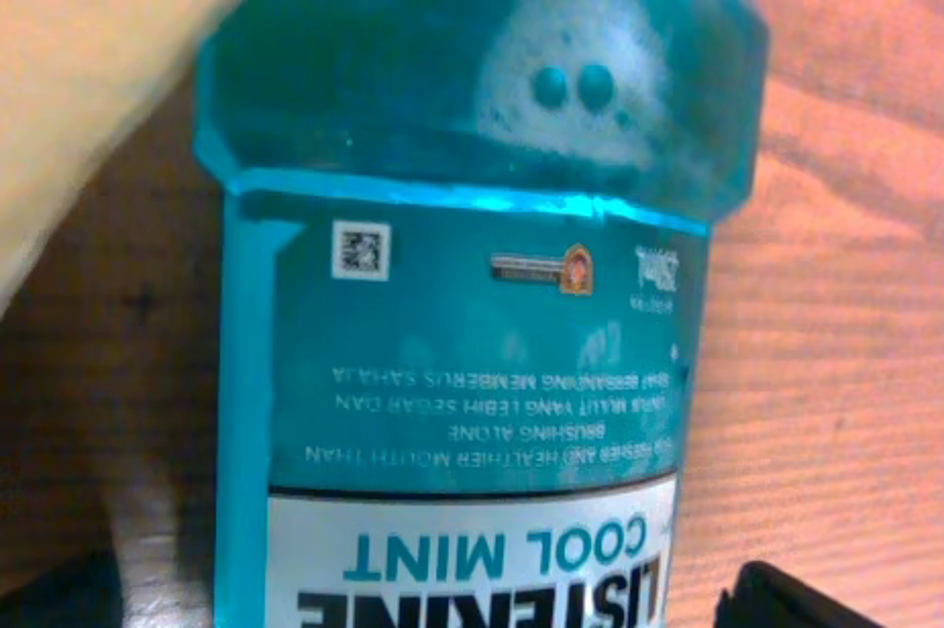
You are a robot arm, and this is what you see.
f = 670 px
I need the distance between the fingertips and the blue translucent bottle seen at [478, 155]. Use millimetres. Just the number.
62

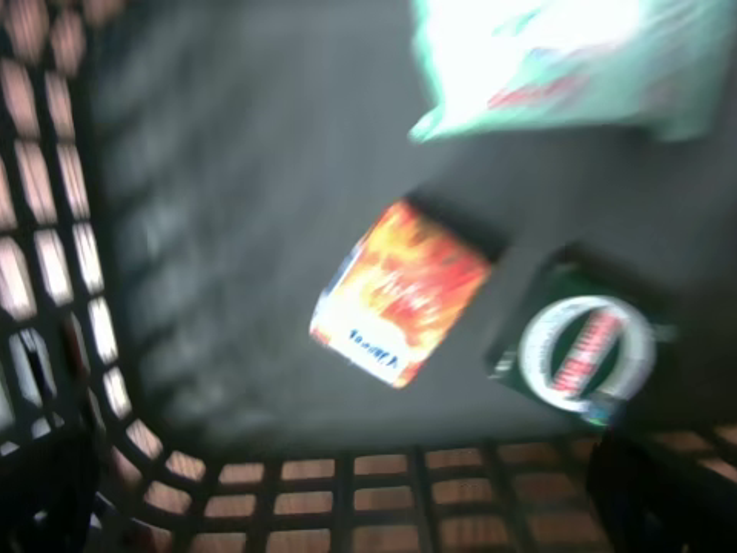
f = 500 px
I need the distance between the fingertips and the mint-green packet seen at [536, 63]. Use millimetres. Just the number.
189

